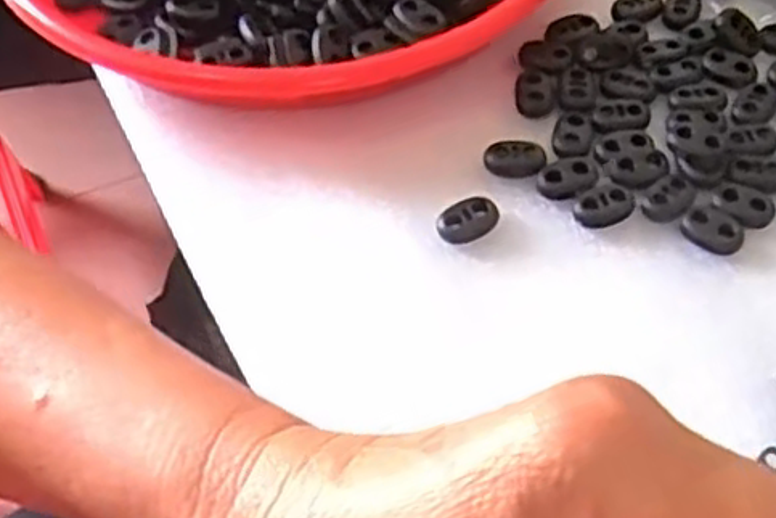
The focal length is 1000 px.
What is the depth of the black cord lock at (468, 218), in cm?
33.8
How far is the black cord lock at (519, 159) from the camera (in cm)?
35.1
